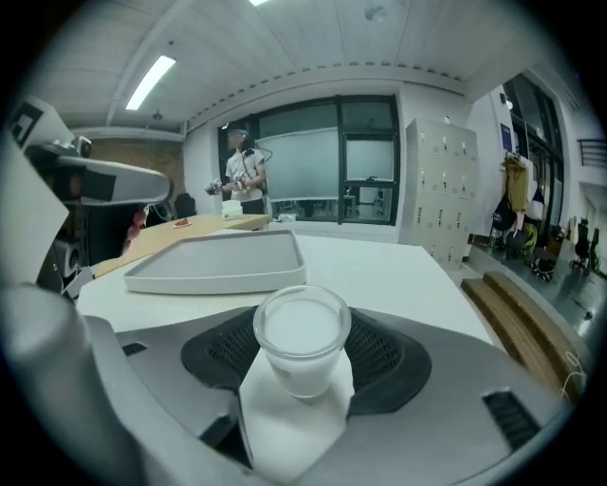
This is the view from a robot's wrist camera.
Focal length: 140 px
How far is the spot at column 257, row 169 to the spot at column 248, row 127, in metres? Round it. 1.97
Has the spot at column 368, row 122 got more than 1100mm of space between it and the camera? yep
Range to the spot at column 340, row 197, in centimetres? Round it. 231
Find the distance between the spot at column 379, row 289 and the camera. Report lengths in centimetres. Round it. 23
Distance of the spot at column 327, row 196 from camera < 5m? yep
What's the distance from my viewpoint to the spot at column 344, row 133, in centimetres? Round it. 196
